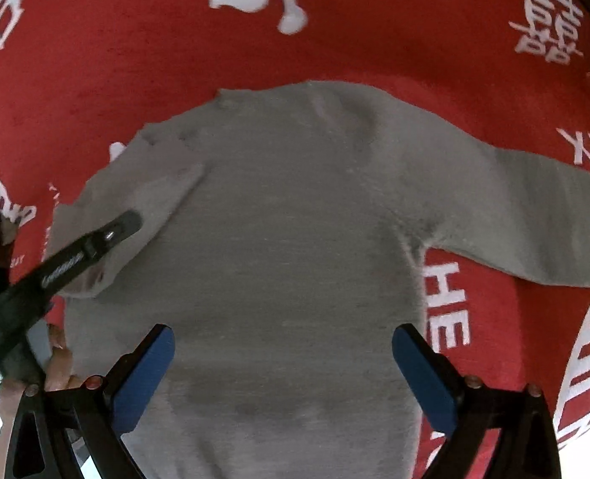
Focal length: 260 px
Operator: How much is the distance from the surface at column 337, row 209 to the small grey sweater near column 289, row 239 (millimeters)?
Robot: 44 millimeters
Operator: Tell me the distance from the camera to the small grey sweater near column 289, row 239. Give it in millimeters.
Robot: 194 millimeters
Operator: how far away is the surface at column 416, row 122 from the camera in this shot
Give it in millimeters.
Robot: 208 millimeters
Operator: How far would I have to move to get from the surface at column 416, row 122 to the surface at column 189, row 244 in a straight line (millimeters)?
Robot: 236 millimeters
Operator: If you stretched a string from the surface at column 313, row 423 straight to the surface at column 287, row 347, how long would it be (millimeters)?
Robot: 62 millimeters
Operator: How far is the surface at column 266, row 40 from me, looking through this camera (millimeters)?
Robot: 223 millimeters
